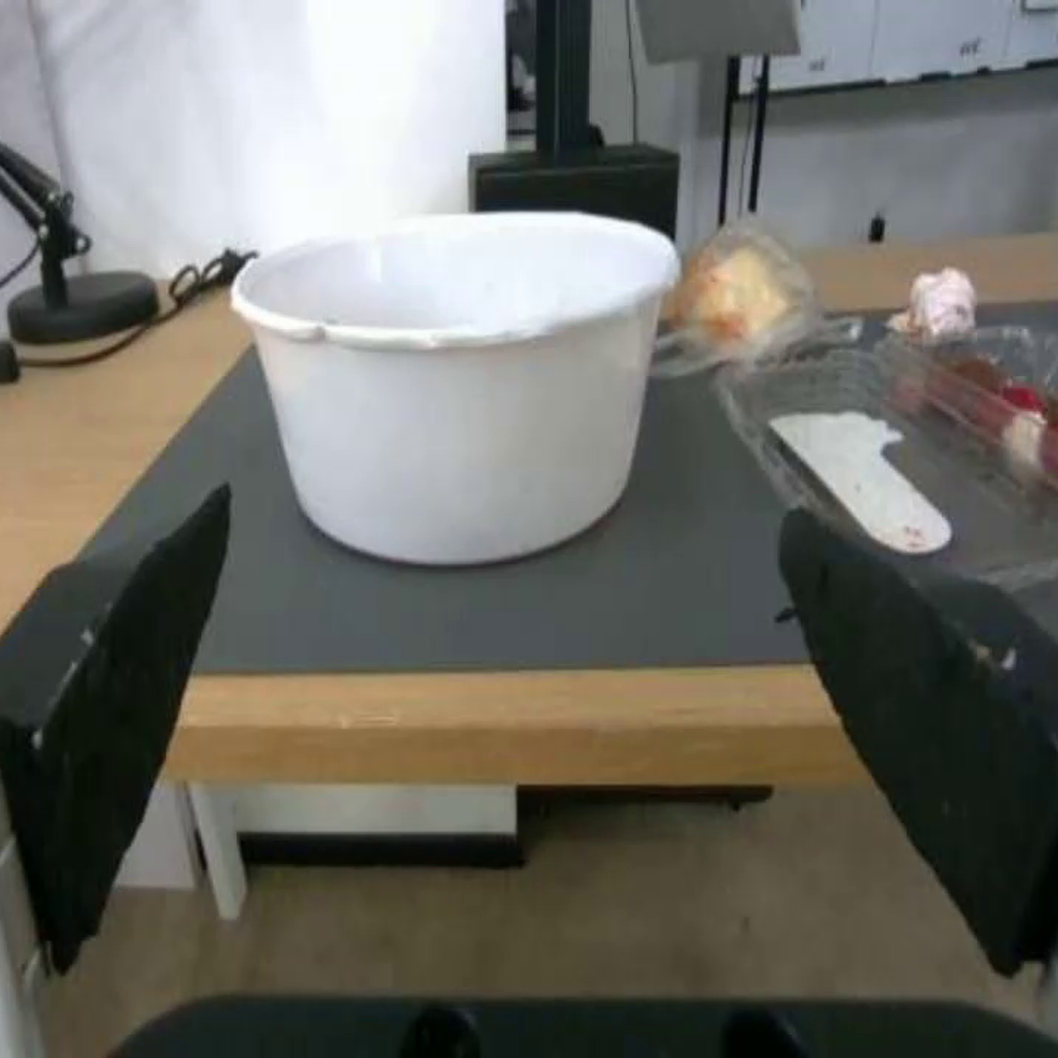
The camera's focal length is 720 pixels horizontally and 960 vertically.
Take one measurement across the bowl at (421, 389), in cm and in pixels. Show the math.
Real size ≈ 18.8 cm
Opposite edges: (268, 393), (646, 385)
Size in pixels = √((646 − 268)² + (393 − 385)²) = 378 px
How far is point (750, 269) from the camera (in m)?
0.539
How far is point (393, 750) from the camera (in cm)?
27.4
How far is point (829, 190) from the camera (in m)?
2.979
